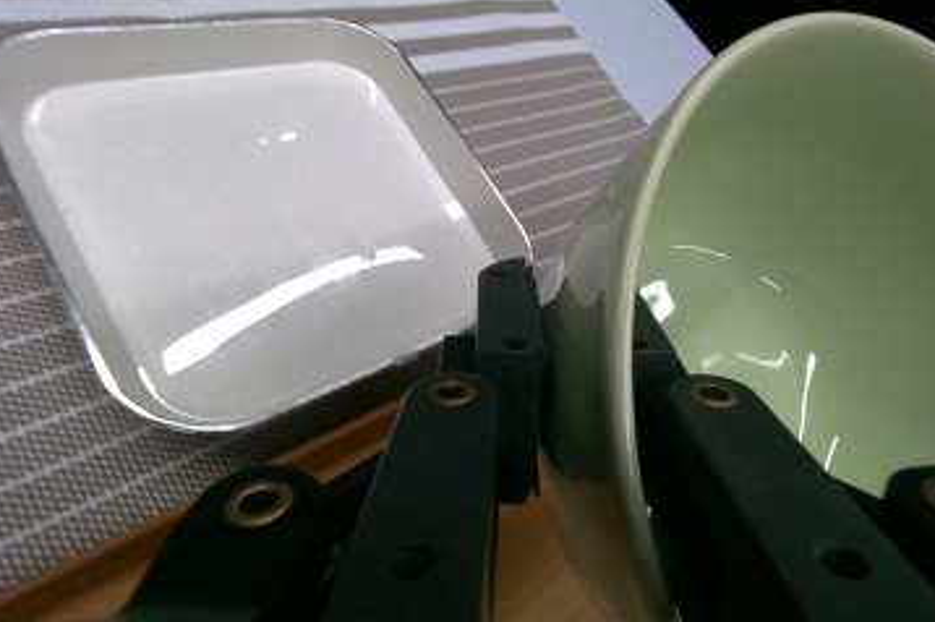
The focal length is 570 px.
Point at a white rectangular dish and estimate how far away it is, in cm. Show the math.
Pixel: (270, 218)
Edge pixels: (56, 268), (431, 97)
Size in pixels = sqrt((431 - 56)^2 + (268 - 97)^2) = 412 px
Actual size ≈ 15.1 cm
Depth = focal length * actual size / size in pixels = 570 * 15.1 / 412 = 20.9 cm
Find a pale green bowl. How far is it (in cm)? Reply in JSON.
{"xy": [824, 220], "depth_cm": 11.6}
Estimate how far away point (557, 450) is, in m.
0.08
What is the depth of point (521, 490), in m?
0.08
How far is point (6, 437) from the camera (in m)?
0.14
